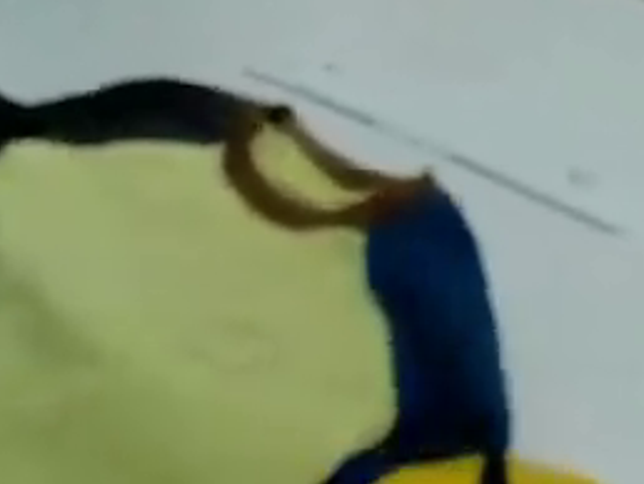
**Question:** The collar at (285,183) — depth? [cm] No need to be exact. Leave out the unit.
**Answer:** 28

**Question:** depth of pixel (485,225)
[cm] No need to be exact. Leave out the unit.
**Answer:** 26

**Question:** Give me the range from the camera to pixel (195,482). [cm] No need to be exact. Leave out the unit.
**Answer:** 16

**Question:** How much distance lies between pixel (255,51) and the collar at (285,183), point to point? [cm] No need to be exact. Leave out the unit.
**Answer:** 19

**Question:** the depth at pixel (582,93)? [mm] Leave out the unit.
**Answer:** 380

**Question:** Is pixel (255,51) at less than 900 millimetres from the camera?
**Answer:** yep

